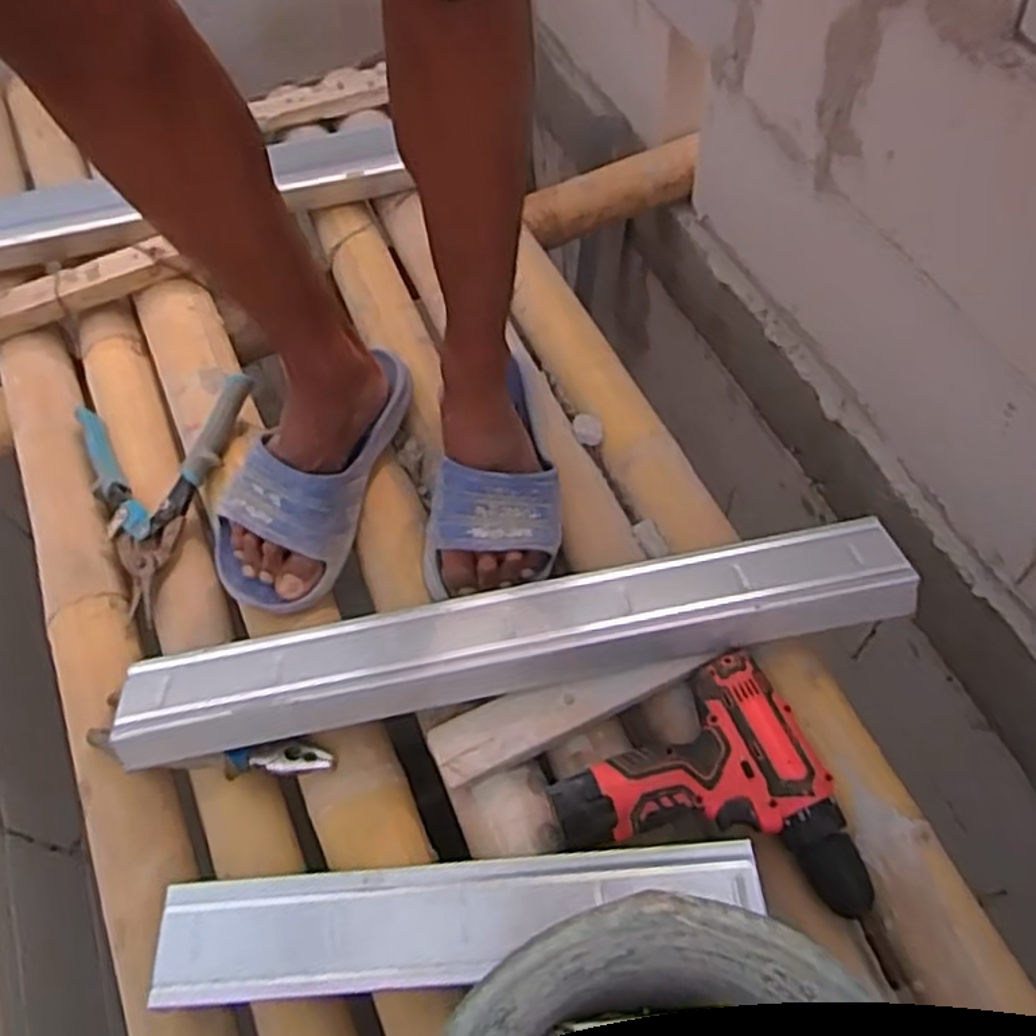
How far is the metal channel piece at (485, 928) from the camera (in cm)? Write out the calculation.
Edges: (155, 948), (765, 897)
Real size ≈ 42.5 cm
Size in the image = √((765 − 155)² + (948 − 897)²) = 612 px
Focal length ≈ 860 px
Distance from the camera = focal length × real size / size in the image = 860 × 42.5 / 612 = 59.7 cm
